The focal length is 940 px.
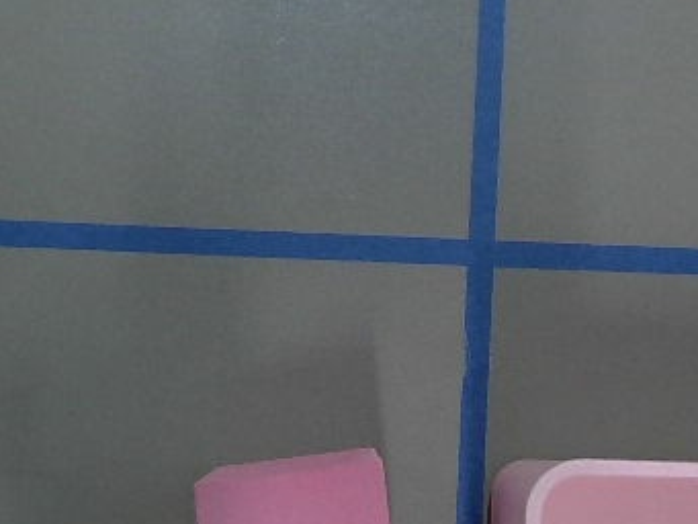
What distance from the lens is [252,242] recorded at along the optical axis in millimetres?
360

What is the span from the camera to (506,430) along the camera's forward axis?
1.178 feet

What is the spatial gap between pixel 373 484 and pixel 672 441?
0.138 m

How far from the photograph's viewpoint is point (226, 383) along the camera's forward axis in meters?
0.355

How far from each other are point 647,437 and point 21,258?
24.9cm

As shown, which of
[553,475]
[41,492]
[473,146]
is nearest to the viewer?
[553,475]

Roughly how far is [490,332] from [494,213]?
4.6 centimetres

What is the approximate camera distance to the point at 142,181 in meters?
0.362

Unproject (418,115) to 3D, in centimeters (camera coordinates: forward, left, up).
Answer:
(37.1, -2.7, 5.6)

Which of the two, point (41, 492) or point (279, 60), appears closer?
point (41, 492)

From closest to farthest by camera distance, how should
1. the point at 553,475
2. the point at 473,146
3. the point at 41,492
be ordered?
1. the point at 553,475
2. the point at 41,492
3. the point at 473,146

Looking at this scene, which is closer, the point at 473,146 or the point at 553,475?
the point at 553,475

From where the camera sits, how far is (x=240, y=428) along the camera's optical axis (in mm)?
353

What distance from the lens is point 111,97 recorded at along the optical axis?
0.366m

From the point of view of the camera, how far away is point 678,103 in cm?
37.7

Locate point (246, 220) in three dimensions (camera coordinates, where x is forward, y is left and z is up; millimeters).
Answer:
(363, 39, 16)

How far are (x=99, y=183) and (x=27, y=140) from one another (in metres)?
0.032

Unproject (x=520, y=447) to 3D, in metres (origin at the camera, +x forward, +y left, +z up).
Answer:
(0.359, -0.066, -0.071)

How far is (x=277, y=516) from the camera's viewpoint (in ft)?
0.939

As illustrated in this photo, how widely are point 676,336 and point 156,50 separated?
0.750ft

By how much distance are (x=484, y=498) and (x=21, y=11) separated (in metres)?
0.257

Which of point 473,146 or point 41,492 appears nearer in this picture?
point 41,492

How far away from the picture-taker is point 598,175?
1.222 feet
